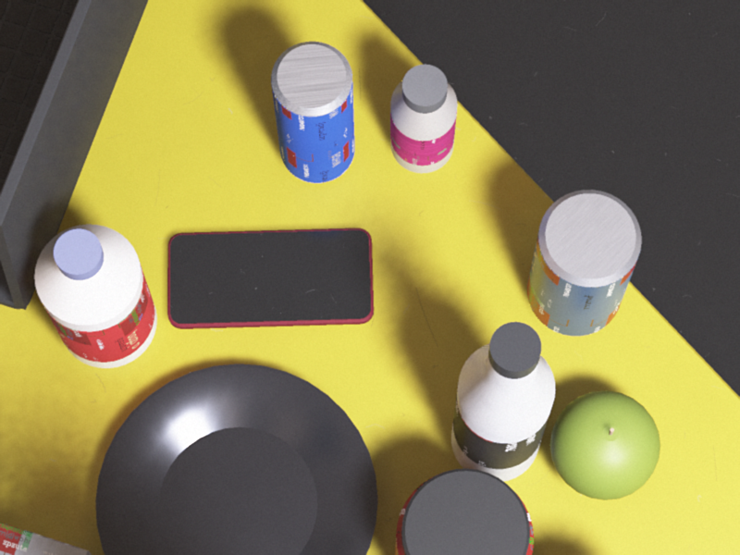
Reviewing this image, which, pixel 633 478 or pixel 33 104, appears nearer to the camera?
pixel 633 478

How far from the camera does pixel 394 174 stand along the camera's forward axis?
1.494m

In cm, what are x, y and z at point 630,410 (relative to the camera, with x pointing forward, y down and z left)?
(137.8, 8.7, -17.0)

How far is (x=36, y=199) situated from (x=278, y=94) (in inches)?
6.70

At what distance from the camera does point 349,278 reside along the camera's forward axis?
1.462 metres

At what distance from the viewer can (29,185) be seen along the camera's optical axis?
131.4cm

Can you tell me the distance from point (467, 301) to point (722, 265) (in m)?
0.934

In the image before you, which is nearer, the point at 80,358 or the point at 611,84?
the point at 80,358

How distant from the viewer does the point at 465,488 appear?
4.331 feet

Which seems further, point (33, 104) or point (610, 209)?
point (33, 104)

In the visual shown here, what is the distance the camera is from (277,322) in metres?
1.453

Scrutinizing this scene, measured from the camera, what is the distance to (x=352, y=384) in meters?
1.448

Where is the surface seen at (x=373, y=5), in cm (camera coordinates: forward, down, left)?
(243.8, -31.5, -0.4)

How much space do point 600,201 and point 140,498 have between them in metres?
0.366

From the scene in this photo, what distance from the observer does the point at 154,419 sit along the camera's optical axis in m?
1.426

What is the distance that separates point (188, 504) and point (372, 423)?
0.447 ft

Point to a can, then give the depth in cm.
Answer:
[314,111], 136.6 cm

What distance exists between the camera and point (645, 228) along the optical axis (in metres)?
2.354
